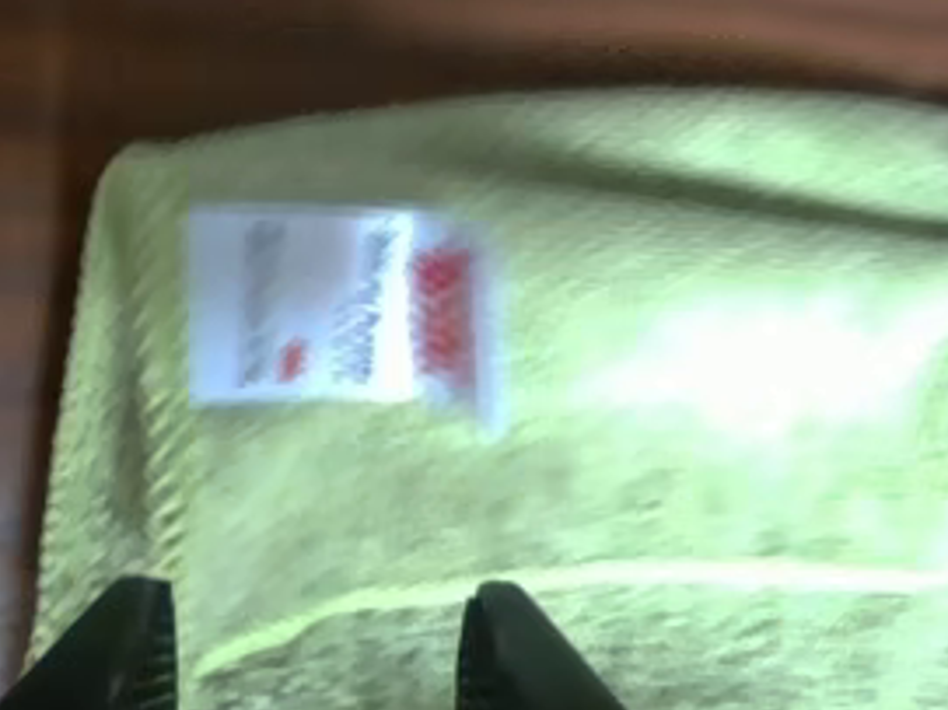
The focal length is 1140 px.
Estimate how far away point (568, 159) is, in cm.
16.4
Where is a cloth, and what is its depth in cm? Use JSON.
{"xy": [942, 491], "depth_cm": 19.6}
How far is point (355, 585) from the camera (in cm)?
15.7
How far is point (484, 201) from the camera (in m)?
0.156
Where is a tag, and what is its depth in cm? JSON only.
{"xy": [344, 316], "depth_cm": 14.8}
